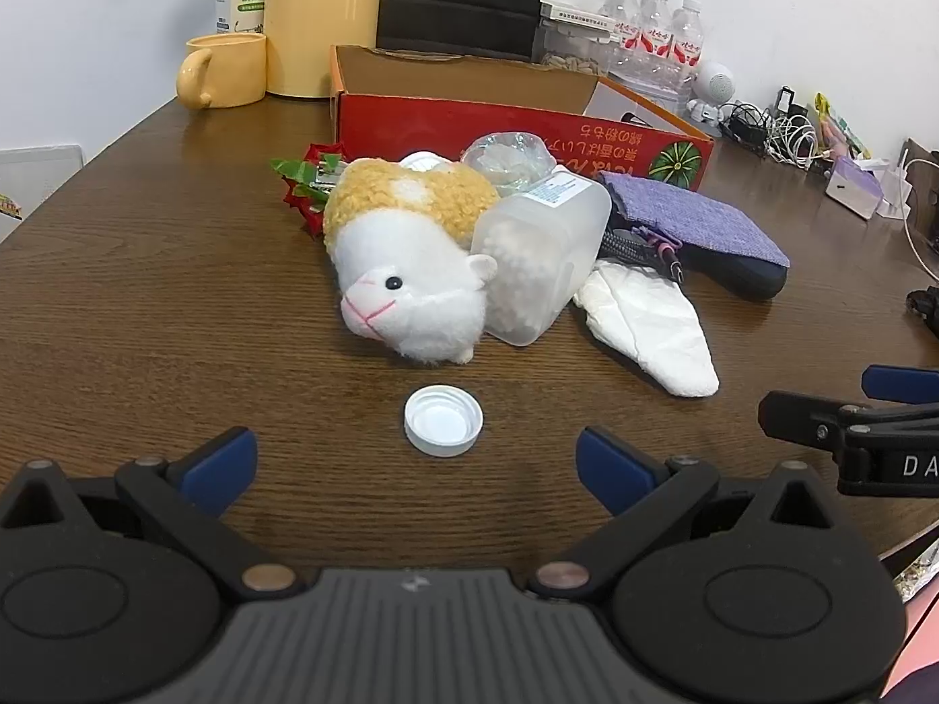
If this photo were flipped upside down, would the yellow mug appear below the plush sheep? yes
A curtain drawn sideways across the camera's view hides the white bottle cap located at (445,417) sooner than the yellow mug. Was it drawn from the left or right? right
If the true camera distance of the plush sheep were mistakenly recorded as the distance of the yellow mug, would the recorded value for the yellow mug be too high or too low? too low
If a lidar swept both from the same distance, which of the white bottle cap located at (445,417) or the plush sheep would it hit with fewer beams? the white bottle cap
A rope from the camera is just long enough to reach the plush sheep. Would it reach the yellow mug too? no
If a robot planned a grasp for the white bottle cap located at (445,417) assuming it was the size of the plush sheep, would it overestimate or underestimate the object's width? overestimate
